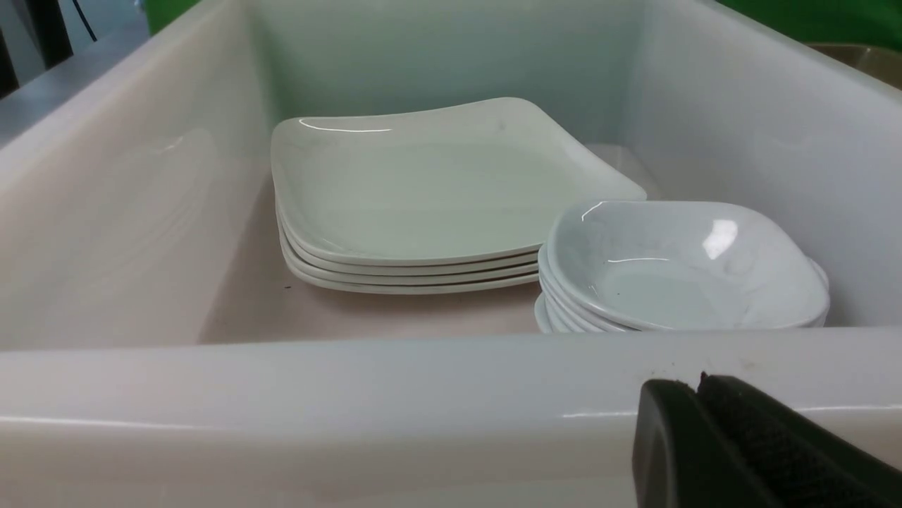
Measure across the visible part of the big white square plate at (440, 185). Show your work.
Physical size ≈ 23.4 cm
Edges: (278, 200), (612, 168)
Size in pixels = √((612 − 278)² + (200 − 168)²) = 336 px
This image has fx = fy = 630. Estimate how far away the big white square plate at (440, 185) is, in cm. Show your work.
Depth = focal length × physical size / size in pixels = 630 × 23.4 / 336 = 43.9 cm
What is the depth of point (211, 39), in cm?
43.9
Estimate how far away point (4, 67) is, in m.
0.72
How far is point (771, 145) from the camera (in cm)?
37.9
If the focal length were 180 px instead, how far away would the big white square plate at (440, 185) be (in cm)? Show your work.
Depth = focal length × physical size / size in pixels = 180 × 23.4 / 336 = 12.5 cm
